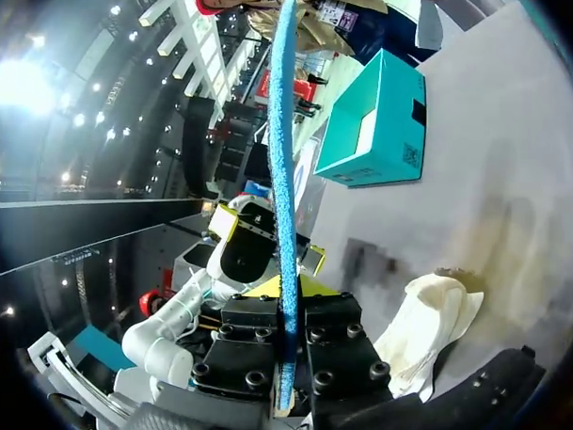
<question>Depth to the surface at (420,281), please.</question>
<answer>0.19 meters.</answer>
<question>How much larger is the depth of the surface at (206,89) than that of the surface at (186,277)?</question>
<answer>1.47 meters.</answer>
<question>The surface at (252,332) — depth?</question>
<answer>0.07 meters.</answer>
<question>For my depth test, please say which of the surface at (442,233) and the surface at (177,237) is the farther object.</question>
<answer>The surface at (177,237).</answer>
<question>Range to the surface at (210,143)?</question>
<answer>7.01 meters.</answer>
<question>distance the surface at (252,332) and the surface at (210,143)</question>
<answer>8.04 meters.</answer>
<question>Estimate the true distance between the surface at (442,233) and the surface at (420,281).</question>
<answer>0.14 meters.</answer>
